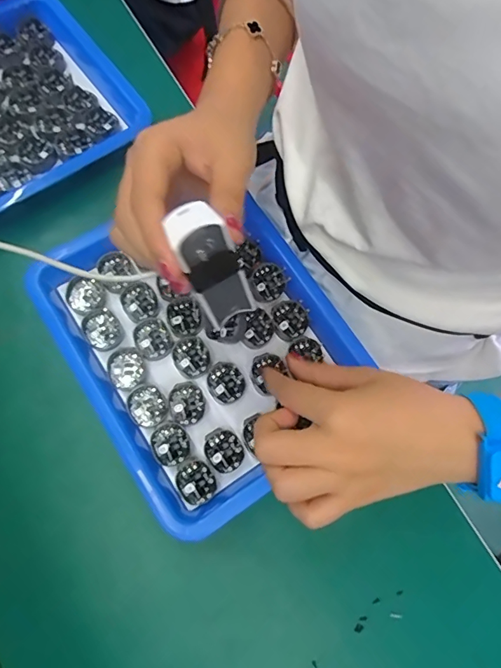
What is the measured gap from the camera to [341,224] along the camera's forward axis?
29.1cm

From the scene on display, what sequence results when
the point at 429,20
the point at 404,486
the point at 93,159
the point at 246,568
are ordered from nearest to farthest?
the point at 429,20, the point at 404,486, the point at 246,568, the point at 93,159

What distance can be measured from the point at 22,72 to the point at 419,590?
0.493 m

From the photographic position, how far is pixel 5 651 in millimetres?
274

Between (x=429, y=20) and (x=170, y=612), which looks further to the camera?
(x=170, y=612)

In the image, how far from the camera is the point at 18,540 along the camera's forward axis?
29.3 centimetres

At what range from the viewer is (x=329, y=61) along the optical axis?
212mm

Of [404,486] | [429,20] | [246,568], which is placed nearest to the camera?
[429,20]

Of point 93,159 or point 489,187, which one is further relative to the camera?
point 93,159

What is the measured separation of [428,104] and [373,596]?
287 mm

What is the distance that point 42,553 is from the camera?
0.964 ft

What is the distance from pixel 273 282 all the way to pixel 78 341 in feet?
0.483

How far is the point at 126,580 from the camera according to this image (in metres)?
0.298

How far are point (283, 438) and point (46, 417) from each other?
17.3 cm

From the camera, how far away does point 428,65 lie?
0.174 meters

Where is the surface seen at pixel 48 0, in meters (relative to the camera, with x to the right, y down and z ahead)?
(-0.171, -0.281, 0.390)

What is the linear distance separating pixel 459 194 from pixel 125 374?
231 millimetres

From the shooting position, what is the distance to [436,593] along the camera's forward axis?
0.303 metres

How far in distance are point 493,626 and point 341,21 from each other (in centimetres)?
35.9

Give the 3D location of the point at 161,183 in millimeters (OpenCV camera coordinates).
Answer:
(-45, -76, 234)

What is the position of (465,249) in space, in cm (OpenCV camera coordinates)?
(10.3, -4.0, 22.1)

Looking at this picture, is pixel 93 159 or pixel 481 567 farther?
pixel 93 159

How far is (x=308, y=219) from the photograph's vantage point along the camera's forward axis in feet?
1.012
